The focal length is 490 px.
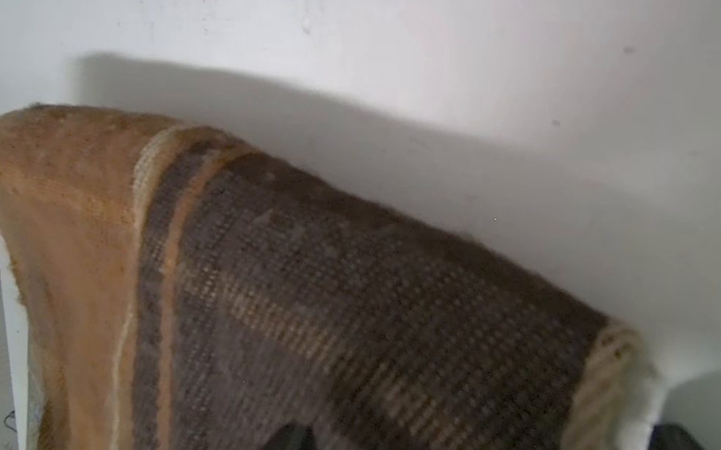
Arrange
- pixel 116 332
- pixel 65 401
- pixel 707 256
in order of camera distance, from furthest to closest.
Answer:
pixel 65 401 → pixel 116 332 → pixel 707 256

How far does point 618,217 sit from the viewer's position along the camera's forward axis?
0.276 feet

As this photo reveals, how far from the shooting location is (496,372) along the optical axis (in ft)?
0.283

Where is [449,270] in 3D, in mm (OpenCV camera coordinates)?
(18, 8, 95)

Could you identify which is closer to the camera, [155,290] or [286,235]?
[286,235]

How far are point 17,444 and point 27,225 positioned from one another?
0.385 m

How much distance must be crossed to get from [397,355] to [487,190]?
3.7 cm

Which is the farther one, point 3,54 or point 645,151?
point 3,54

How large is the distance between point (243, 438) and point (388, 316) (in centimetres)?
5.9

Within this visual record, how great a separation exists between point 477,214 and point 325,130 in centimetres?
5.2

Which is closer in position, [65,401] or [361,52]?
[361,52]

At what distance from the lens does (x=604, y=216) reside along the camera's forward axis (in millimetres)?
86

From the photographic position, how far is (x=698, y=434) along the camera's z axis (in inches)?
3.18

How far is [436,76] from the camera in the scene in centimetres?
10.8

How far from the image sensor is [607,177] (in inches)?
3.32

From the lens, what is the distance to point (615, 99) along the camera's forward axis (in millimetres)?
81

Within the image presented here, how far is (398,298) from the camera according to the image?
100mm

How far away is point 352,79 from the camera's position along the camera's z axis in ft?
0.417

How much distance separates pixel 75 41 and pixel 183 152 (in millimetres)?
136

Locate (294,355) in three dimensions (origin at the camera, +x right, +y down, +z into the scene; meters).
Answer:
(-0.013, 0.026, 0.115)

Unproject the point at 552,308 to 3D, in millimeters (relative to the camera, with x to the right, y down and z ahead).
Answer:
(35, 14, 84)

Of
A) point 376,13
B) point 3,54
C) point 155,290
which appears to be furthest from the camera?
point 3,54
